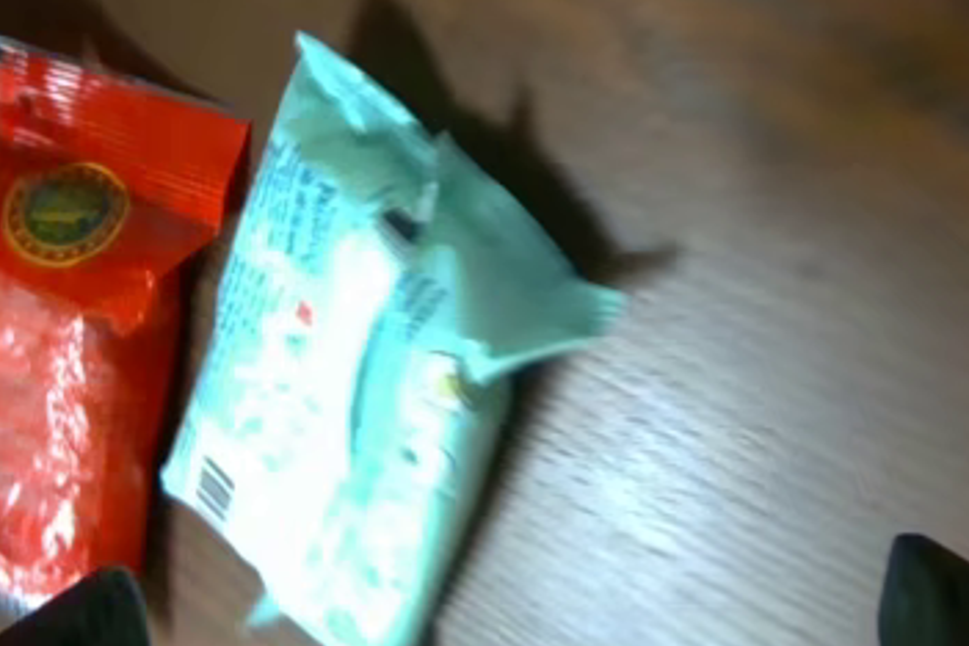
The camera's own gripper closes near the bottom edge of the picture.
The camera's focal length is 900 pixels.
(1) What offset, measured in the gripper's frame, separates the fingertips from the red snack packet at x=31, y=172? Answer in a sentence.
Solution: I'd say 11.0 centimeters to the left, 1.1 centimeters up and 13.3 centimeters forward.
